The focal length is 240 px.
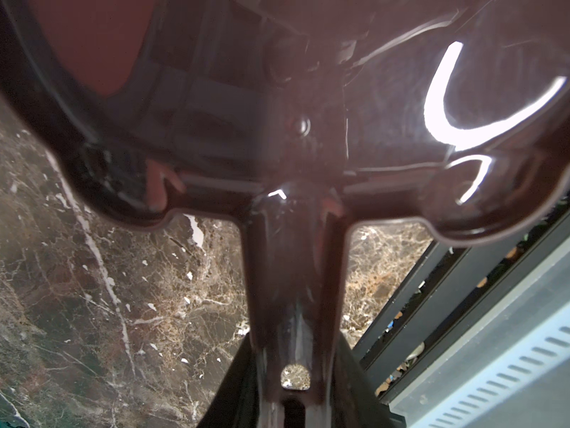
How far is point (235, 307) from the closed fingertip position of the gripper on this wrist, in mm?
105

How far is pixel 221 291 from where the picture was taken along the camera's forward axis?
184mm

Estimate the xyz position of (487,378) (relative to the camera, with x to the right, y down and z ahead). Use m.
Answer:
(0.156, 0.117, 0.181)

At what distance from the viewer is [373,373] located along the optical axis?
204mm

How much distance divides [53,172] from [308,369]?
0.186 meters

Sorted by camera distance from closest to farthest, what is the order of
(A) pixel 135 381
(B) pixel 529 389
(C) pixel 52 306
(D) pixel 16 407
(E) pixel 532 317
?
(E) pixel 532 317 < (B) pixel 529 389 < (C) pixel 52 306 < (A) pixel 135 381 < (D) pixel 16 407

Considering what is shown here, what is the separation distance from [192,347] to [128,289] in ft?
0.247

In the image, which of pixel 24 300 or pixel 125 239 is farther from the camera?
pixel 24 300

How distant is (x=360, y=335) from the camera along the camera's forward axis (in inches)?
7.25

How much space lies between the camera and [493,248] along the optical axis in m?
0.132

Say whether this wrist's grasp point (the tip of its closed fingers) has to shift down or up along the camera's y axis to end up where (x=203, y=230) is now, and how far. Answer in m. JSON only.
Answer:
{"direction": "up", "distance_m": 0.039}

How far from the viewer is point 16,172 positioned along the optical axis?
0.160 metres

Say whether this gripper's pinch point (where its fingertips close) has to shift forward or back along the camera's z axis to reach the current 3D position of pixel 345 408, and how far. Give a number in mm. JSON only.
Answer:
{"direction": "back", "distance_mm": 39}

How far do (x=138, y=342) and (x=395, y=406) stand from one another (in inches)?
9.65

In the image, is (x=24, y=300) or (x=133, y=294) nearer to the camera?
(x=133, y=294)

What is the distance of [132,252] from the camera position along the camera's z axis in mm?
179

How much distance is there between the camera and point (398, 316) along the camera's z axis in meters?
0.170

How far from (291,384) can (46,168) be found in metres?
0.187

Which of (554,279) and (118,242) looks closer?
(554,279)

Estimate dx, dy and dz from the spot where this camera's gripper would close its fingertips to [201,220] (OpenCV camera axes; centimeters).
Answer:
(-5.6, -4.5, 5.9)

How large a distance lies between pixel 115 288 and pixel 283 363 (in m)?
0.189

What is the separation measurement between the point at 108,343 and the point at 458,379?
1.029 ft

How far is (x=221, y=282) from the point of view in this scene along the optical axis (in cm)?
17.9

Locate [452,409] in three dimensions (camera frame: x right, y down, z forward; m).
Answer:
(0.147, 0.159, 0.207)

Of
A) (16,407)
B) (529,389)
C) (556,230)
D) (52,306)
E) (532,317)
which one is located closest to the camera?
(556,230)

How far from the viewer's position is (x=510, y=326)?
0.153 m

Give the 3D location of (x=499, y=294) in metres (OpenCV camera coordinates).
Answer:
(0.135, 0.047, 0.146)
